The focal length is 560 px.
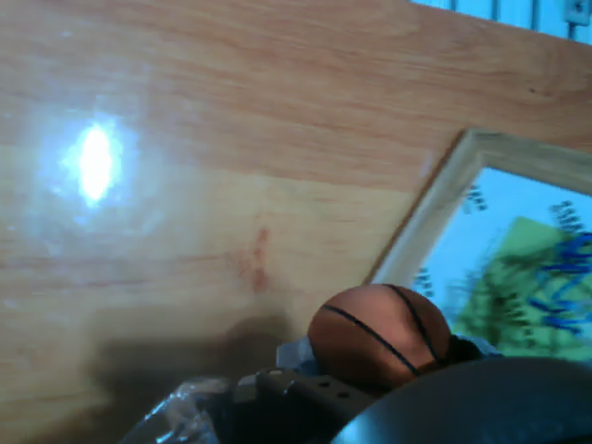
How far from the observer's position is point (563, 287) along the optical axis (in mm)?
398

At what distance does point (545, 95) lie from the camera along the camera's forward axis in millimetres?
534

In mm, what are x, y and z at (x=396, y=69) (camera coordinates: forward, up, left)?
(482, 130, -86)

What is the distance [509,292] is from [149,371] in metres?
0.271

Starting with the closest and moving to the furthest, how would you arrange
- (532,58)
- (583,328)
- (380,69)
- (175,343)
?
(583,328), (175,343), (380,69), (532,58)

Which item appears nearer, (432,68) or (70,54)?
(70,54)

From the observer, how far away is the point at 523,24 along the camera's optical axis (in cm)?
53.1

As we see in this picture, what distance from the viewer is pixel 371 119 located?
47.4cm

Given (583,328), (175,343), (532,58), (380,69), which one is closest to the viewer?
(583,328)

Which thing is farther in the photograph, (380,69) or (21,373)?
(380,69)

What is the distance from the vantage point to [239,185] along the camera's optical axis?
17.11 inches

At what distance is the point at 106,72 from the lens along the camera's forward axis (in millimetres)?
403

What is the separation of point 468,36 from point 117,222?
34.5 cm

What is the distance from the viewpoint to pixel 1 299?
1.242ft

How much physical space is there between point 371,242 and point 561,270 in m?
0.143

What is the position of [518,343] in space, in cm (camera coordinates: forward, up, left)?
(39.6, -8.5, -15.6)

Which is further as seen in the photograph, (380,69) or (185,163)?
(380,69)

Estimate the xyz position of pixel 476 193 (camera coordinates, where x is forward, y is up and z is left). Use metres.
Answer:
(0.465, 0.024, -0.149)

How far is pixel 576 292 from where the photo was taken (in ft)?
1.280

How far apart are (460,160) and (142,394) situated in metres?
0.316

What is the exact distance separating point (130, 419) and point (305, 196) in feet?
0.704

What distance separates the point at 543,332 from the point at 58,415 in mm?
343

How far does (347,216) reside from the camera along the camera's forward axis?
464mm
